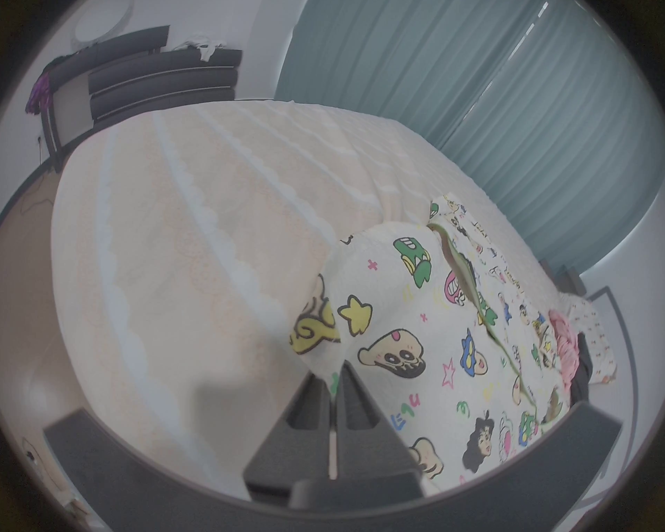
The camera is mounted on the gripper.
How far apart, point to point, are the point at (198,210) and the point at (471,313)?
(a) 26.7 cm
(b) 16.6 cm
a
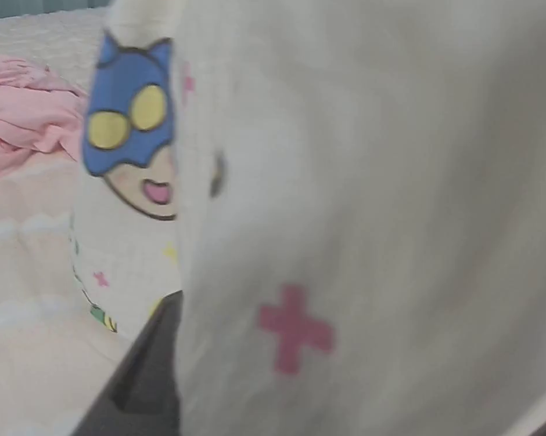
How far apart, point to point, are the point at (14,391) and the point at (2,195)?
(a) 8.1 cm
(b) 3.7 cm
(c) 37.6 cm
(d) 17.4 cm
d
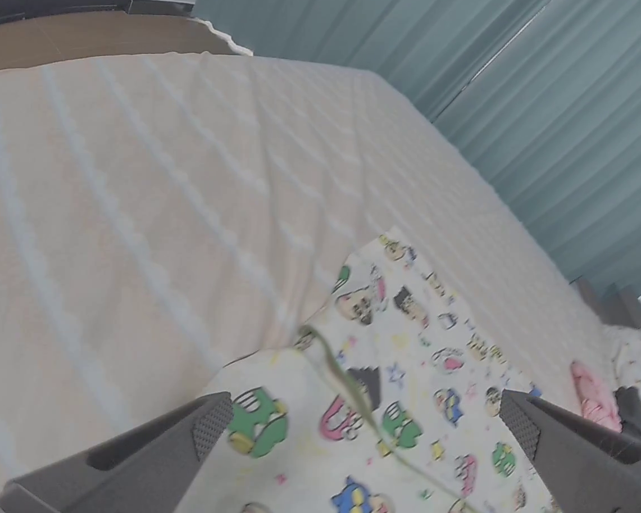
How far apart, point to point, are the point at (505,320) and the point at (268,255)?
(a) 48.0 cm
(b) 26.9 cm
a
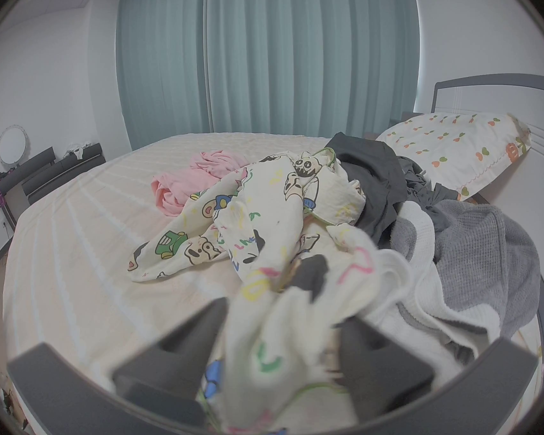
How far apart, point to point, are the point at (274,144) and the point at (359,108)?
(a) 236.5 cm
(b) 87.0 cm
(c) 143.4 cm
b
